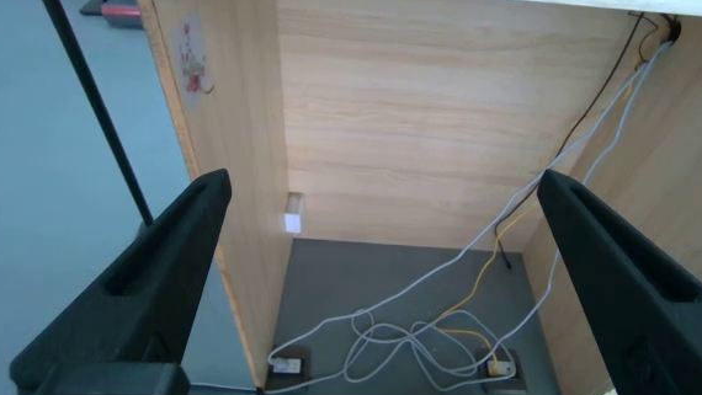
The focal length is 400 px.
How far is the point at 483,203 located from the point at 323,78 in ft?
1.922

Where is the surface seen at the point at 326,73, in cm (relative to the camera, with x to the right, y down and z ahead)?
(-5.0, -26.7, 89.5)

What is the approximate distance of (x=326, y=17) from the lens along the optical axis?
81.2 cm

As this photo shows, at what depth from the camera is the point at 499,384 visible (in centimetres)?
106.6

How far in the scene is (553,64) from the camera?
866 mm

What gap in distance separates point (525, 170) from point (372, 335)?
23.62 inches

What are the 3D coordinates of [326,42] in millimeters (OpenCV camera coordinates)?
(-48, -316, 846)

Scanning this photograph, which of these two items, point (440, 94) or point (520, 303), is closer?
point (440, 94)

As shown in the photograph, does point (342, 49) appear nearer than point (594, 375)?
Yes

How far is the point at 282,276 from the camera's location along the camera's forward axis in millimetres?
1168

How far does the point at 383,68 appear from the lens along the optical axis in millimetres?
883

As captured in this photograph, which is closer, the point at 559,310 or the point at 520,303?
the point at 559,310

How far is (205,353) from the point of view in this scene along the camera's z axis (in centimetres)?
102.5

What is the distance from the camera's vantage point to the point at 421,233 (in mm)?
1275

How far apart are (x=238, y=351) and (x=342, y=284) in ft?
1.105

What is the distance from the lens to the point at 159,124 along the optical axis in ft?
4.712

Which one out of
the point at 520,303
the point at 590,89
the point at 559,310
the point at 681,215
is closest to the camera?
the point at 681,215

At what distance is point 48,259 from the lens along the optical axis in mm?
1222

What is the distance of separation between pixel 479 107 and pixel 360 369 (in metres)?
0.718

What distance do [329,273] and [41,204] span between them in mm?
939

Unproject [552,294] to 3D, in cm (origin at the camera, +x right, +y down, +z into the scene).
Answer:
(55.9, 27.1, 113.3)

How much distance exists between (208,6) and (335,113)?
54.2 cm

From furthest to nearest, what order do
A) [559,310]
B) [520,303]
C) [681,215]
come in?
[520,303]
[559,310]
[681,215]
